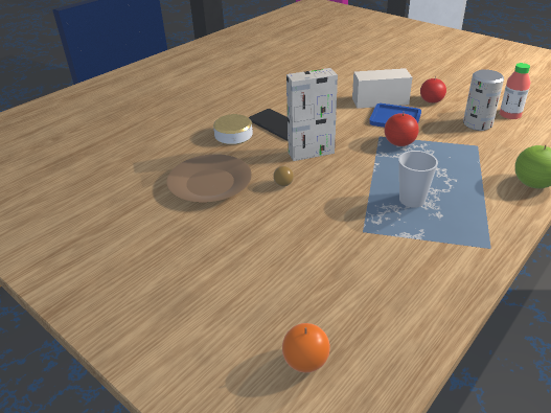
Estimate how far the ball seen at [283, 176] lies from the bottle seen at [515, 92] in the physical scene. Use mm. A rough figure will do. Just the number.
591
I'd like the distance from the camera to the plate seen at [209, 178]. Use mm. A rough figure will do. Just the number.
1031
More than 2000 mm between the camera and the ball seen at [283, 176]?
no
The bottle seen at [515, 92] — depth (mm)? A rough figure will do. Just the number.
1148
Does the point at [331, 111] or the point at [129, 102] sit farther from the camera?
point at [129, 102]
